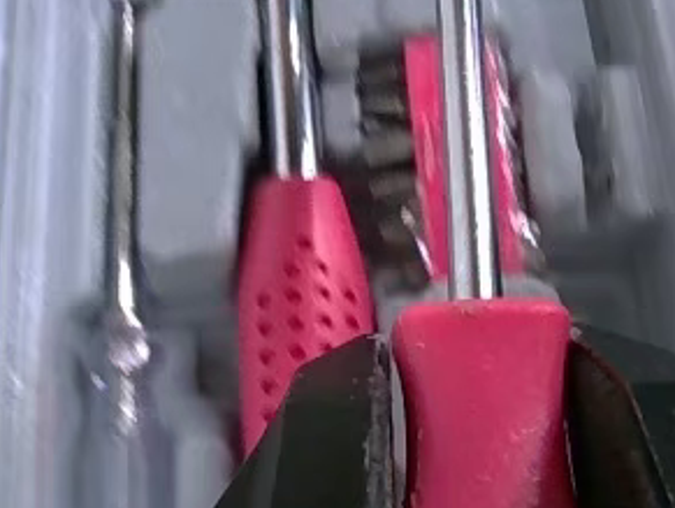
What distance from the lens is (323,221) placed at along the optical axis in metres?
0.152

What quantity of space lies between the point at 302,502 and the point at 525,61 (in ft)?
0.415

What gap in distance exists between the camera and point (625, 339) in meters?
0.086

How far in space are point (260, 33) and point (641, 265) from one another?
0.263 feet

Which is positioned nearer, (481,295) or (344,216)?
(481,295)

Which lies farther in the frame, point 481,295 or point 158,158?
point 158,158

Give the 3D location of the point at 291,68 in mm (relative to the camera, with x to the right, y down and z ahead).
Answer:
(-8, -33, 164)

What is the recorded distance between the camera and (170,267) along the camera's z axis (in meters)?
0.152

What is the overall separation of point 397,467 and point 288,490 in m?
0.020

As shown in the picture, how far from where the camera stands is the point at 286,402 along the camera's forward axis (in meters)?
0.079

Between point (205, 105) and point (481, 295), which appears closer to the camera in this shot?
point (481, 295)

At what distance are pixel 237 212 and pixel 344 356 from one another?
0.074 m

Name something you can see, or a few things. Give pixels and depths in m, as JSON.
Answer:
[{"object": "red-handled driver", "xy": [448, 12], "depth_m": 0.106}]

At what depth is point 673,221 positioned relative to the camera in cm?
15.6

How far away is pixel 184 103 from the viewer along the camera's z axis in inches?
6.31

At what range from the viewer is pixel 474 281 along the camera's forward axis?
9.6cm

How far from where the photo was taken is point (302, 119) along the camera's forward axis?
161 mm

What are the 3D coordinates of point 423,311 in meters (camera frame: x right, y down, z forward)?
(0.009, 0.006, 0.089)
